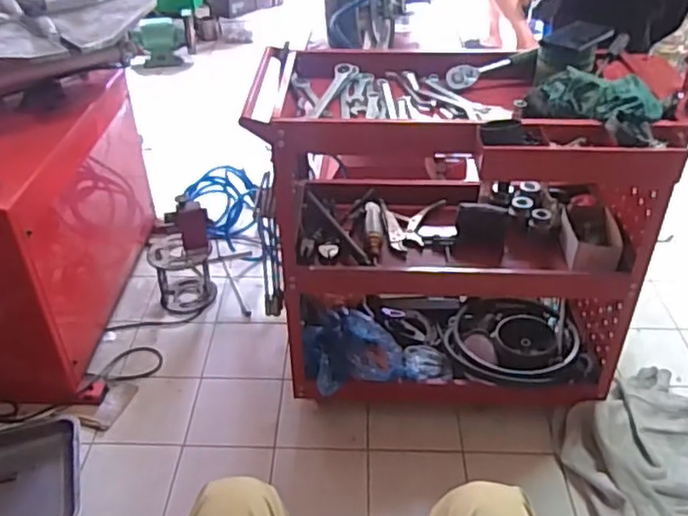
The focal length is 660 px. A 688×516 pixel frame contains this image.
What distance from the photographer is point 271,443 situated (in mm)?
1504

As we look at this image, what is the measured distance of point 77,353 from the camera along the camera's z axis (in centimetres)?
170.1

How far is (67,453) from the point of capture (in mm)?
1491

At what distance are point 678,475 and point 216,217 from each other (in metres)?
1.48

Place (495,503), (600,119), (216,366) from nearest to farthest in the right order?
(495,503)
(600,119)
(216,366)

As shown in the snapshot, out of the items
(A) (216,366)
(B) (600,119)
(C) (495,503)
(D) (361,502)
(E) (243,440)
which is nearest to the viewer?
(C) (495,503)

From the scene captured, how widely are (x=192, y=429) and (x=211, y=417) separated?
0.177ft

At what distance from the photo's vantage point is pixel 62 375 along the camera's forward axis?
5.298ft

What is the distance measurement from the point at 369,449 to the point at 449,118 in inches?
29.52

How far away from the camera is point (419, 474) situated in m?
1.44

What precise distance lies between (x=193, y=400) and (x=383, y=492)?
0.54 metres

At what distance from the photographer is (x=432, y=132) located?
2331 mm

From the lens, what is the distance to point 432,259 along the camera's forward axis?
1458 millimetres

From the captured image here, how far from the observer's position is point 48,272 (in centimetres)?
204.7

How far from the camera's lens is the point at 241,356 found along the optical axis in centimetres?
176.2

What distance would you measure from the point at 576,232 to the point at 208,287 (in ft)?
3.64

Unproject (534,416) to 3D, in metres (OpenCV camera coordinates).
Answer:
(0.440, 0.368, 1.521)

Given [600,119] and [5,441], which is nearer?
[600,119]

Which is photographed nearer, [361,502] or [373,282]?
[361,502]

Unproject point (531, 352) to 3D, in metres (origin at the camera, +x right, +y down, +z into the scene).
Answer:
(0.444, 0.225, 1.557)

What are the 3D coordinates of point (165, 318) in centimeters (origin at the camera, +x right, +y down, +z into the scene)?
(-52.8, 18.1, 192.9)

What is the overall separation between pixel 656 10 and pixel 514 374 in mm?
905
